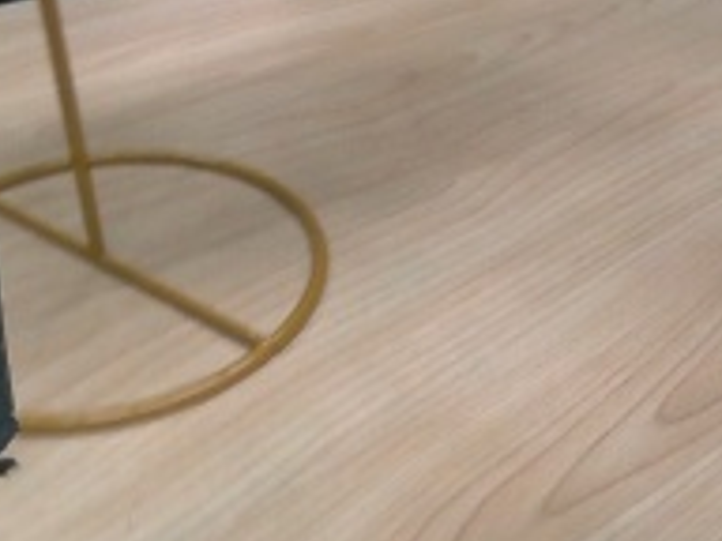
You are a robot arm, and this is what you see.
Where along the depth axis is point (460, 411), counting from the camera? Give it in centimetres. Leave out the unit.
23.6
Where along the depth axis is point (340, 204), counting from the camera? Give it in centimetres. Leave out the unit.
32.6
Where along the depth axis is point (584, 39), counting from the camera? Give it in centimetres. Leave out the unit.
47.8
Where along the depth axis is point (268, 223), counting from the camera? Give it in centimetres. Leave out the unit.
31.1
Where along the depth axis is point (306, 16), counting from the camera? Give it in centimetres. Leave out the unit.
50.0
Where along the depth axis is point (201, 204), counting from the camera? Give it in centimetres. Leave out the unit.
32.3
